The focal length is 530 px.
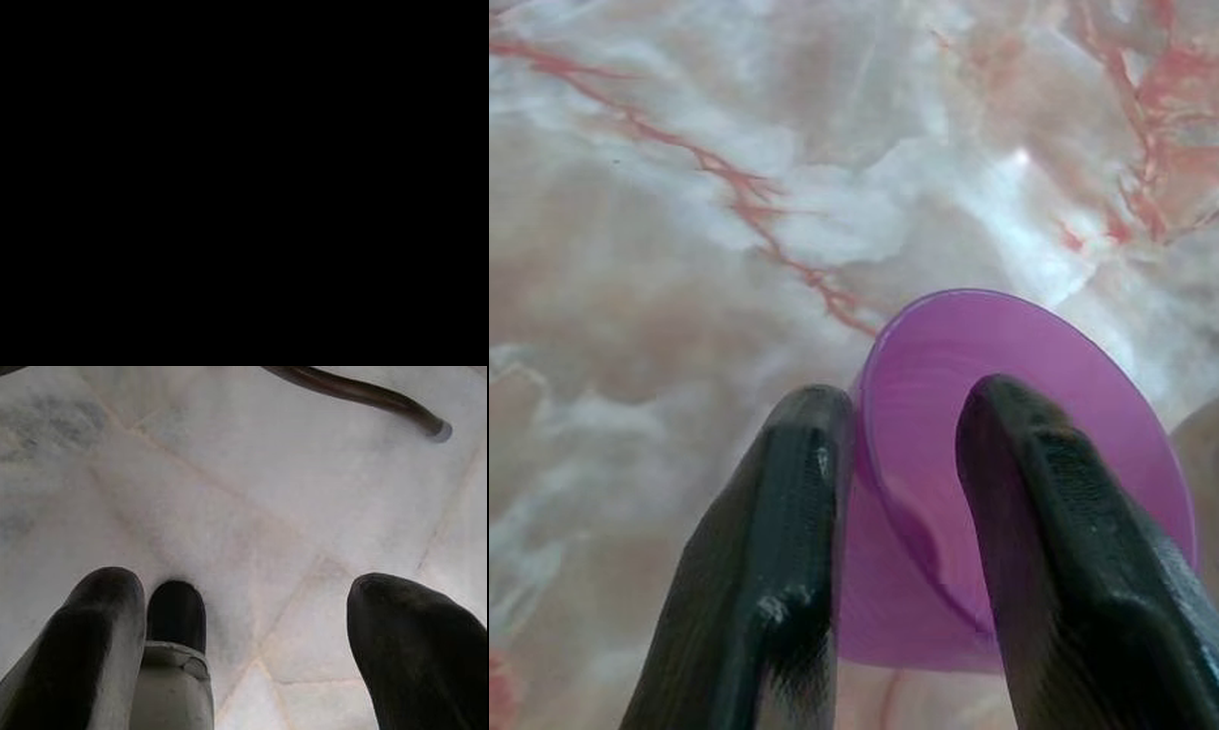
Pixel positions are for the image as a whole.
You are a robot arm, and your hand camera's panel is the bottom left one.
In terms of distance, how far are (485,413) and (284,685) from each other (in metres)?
0.426

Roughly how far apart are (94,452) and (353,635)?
0.597 metres

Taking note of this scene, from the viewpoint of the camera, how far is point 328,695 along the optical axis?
64.5cm

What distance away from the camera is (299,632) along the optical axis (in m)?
0.649

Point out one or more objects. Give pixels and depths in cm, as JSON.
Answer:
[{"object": "marble floor", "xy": [220, 449], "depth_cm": 65.9}]

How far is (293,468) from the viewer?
664 mm

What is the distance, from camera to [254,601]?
0.649 m

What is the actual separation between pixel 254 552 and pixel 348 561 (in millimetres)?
115

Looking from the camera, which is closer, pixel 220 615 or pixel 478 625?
pixel 478 625

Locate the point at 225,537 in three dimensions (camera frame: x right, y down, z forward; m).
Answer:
(-0.024, -0.012, 0.652)

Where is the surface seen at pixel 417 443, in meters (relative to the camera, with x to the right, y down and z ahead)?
(0.217, -0.131, 0.678)

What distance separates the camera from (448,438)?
0.682m

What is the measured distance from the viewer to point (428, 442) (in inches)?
26.76

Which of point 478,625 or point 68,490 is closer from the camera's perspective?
point 478,625

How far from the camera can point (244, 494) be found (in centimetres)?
65.8

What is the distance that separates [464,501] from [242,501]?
27.8cm

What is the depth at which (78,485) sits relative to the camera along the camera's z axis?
2.108 ft
